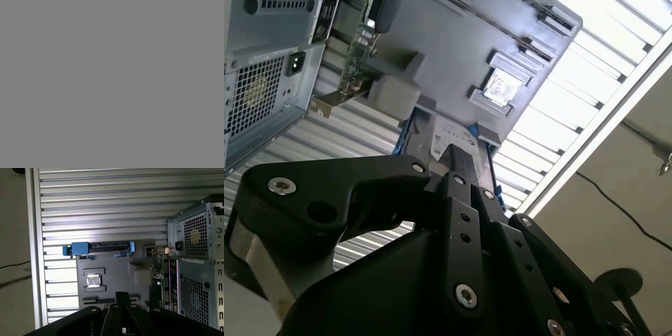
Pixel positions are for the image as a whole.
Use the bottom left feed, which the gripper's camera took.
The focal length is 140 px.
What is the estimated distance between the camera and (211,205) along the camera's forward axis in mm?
213

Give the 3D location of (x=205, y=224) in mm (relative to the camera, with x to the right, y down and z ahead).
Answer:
(166, -53, 244)

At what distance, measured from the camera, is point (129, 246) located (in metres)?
0.222

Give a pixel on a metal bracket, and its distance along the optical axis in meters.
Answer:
[161,252], 0.272 meters

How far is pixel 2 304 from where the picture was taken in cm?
117.4

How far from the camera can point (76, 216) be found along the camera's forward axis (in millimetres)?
376

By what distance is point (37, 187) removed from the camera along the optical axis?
1.224ft

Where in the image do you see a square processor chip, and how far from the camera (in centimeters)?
[93, 281], 35.8 centimeters

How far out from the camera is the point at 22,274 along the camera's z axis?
3.782 ft

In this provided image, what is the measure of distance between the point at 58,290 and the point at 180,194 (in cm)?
42.6

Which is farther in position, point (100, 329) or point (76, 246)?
point (76, 246)

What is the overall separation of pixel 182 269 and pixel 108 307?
24.5 cm

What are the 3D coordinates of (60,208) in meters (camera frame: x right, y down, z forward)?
(-0.142, -0.125, 0.376)

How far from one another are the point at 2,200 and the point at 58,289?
1.242 m

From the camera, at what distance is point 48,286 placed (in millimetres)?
378

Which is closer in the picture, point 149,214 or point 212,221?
point 212,221

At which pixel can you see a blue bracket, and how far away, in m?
[101, 247], 0.224 m

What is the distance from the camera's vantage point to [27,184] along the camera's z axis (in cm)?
37.2

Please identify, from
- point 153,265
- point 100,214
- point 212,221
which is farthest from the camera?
point 100,214

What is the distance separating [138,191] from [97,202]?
114mm
